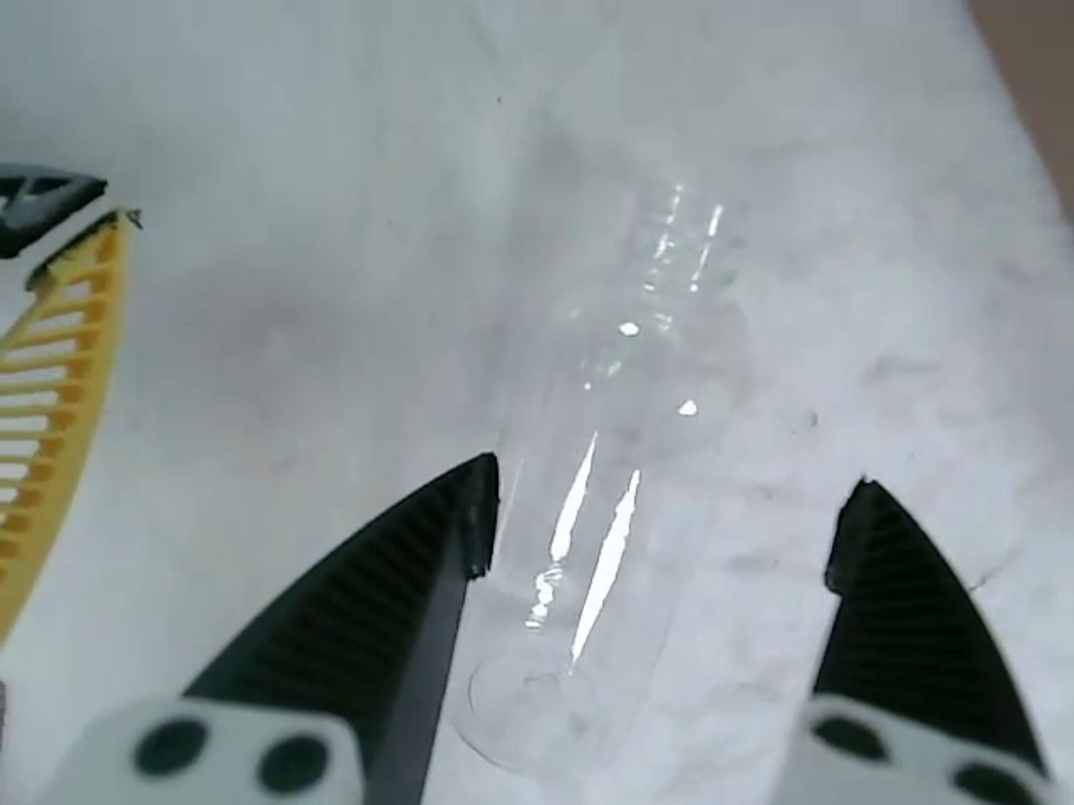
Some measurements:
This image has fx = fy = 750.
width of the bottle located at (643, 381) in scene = 4.8 centimeters
